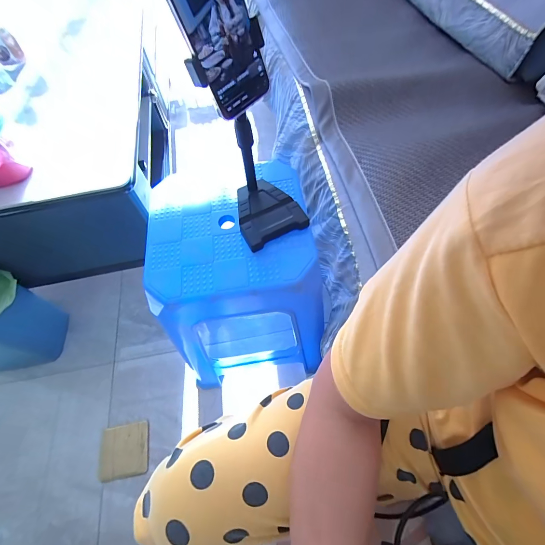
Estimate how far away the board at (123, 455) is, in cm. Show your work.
Edge pixels: (123, 424), (123, 479)
True size ≈ 13.7 cm
Size in pixels = 479 − 424 = 55 px
Focal length ≈ 300 px
Distance from the camera = focal length × true size / size in pixels = 300 × 13.7 / 55 = 74.7 cm
